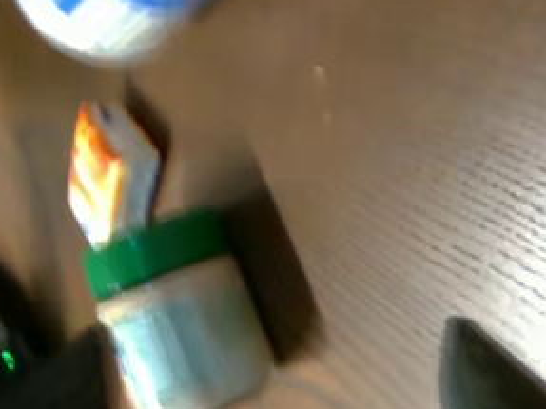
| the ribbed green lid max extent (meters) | 0.062 |
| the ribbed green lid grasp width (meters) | 0.021 |
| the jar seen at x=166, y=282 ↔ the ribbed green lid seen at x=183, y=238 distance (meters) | 0.020 |
